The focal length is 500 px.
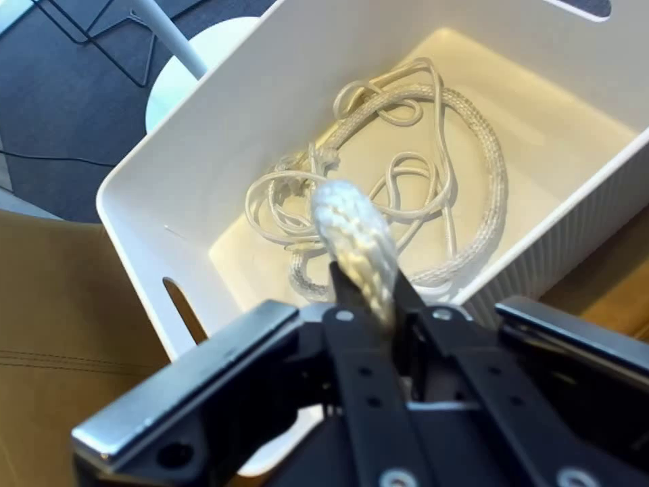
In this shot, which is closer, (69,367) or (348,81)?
(69,367)

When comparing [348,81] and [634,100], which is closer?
[634,100]

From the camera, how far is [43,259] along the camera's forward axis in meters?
0.415

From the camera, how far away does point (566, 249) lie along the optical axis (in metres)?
0.329

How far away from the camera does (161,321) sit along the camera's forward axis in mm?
344

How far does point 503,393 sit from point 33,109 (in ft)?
7.821

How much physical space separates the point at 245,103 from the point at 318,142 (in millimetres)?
111

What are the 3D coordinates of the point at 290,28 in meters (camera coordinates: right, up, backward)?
(-0.031, 0.190, -0.436)

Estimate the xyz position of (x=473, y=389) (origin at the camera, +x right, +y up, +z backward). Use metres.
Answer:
(0.028, -0.027, -0.095)

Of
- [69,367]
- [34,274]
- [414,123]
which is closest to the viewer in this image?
[69,367]

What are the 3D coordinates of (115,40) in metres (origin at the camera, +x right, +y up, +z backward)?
(-0.857, 0.833, -1.975)

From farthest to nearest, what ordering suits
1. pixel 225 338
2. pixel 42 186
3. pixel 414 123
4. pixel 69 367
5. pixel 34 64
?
pixel 34 64, pixel 42 186, pixel 414 123, pixel 69 367, pixel 225 338

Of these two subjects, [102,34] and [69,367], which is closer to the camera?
[69,367]

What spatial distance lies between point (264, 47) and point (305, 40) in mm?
42

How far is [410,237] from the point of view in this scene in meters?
0.467

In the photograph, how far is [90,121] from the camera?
1855mm

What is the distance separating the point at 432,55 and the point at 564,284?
276 mm

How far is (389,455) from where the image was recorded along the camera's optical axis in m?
0.076

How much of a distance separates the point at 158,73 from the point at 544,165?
1672mm

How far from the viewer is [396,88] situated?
20.60 inches

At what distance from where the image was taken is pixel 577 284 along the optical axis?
40.2 cm

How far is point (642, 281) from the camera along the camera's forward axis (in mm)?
388

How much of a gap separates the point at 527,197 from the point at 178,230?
13.14 inches
